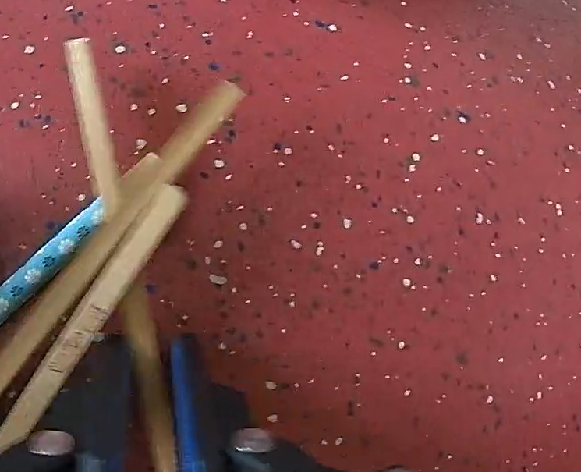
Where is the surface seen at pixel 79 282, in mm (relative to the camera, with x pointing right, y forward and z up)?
(-52, 112, -12)

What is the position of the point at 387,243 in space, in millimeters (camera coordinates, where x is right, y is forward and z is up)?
(30, 146, -2)

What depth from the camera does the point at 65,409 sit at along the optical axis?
0.083 m

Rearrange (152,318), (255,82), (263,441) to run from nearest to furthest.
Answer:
(263,441), (152,318), (255,82)

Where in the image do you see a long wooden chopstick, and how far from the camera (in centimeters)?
[117,226], 11.7 centimeters

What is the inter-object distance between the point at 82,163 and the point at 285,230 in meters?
0.062

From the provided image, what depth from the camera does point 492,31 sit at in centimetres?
18.5

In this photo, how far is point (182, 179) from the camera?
134 millimetres

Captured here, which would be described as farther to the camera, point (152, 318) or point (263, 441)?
point (152, 318)

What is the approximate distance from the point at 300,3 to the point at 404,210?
0.081 metres

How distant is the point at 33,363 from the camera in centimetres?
10.7

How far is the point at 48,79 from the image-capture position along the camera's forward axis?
0.129 m

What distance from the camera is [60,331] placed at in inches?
4.33

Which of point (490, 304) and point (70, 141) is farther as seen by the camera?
point (490, 304)

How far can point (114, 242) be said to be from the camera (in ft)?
0.380

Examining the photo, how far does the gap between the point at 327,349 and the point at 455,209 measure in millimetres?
64

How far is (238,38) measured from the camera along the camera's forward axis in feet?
0.490

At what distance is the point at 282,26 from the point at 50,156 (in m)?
0.090
